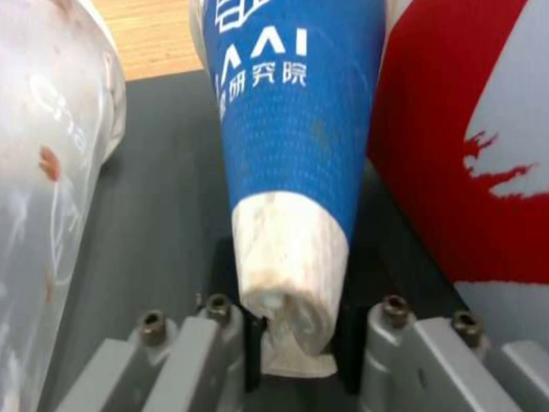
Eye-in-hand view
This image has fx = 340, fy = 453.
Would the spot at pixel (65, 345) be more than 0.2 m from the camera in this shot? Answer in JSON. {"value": false}
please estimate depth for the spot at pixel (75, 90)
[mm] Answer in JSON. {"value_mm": 126}
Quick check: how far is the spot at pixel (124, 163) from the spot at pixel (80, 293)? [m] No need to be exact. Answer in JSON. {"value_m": 0.06}
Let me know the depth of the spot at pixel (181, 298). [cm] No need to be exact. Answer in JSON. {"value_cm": 13}
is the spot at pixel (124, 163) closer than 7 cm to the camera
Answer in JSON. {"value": false}
